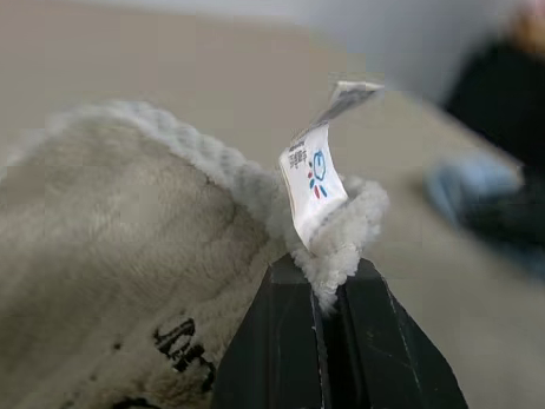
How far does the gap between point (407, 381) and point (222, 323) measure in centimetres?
5.1

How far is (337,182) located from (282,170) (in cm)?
1.5

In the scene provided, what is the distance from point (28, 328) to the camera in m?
0.118

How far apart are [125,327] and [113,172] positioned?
0.134 feet

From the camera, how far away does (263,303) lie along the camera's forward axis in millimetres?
73

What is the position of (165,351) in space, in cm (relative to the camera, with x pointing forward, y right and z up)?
(10.2, -2.4, -3.3)

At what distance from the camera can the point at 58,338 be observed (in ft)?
0.379

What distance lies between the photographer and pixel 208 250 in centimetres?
11.4

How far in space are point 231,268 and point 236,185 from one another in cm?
2.0

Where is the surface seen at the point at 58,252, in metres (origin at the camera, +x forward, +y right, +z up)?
(0.120, -0.056, -0.013)

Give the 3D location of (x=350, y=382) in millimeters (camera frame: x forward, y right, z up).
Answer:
(63, 11, -25)

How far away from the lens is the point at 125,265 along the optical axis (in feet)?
0.383

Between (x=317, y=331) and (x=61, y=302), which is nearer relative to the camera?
(x=317, y=331)

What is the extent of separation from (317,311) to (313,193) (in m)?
0.030

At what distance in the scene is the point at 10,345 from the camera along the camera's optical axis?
11.8 centimetres

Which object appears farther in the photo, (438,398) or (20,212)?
(20,212)

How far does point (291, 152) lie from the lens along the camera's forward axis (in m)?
0.094

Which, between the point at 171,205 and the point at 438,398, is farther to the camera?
the point at 171,205

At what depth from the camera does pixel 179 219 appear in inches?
4.65

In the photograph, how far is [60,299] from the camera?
0.388ft

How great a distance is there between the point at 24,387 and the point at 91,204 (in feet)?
0.159
